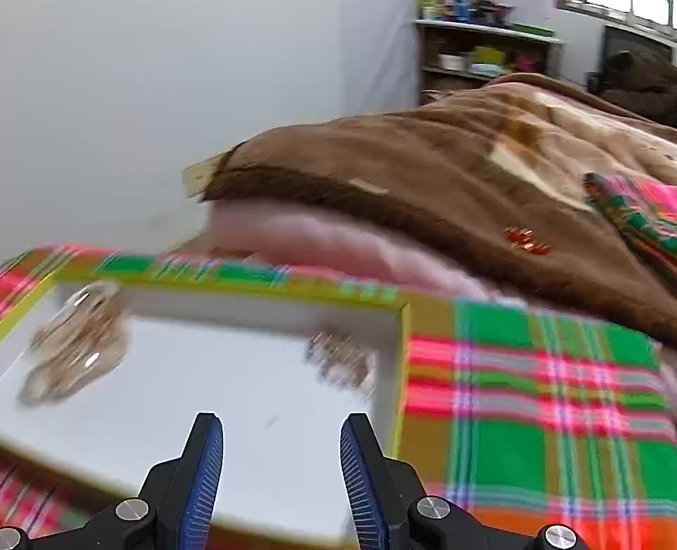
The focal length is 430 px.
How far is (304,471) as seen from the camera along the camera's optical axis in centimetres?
19.7

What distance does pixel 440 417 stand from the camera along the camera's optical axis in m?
0.226

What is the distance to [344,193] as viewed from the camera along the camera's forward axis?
17.08 inches

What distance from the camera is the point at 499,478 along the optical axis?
0.192 metres

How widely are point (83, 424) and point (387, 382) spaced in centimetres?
18.3

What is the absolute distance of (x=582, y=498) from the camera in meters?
0.177

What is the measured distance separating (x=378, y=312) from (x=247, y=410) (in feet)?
0.317

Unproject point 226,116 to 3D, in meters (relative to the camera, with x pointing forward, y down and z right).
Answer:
(1.200, -0.480, -0.319)

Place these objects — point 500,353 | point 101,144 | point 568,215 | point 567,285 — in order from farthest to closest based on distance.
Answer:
point 101,144
point 568,215
point 567,285
point 500,353

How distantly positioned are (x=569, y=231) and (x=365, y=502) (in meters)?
0.496

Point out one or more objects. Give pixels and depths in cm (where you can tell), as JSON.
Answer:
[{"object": "clip", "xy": [342, 357], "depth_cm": 26.0}, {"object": "tray", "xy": [394, 381]}]

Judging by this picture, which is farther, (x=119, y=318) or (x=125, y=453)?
(x=119, y=318)

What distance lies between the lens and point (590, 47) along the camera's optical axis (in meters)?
1.822

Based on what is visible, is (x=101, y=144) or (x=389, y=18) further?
(x=389, y=18)

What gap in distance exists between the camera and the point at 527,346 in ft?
0.886

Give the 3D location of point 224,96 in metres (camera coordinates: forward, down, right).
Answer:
(1.173, -0.535, -0.318)

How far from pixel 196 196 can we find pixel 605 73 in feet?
6.523

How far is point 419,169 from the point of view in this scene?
1.611ft
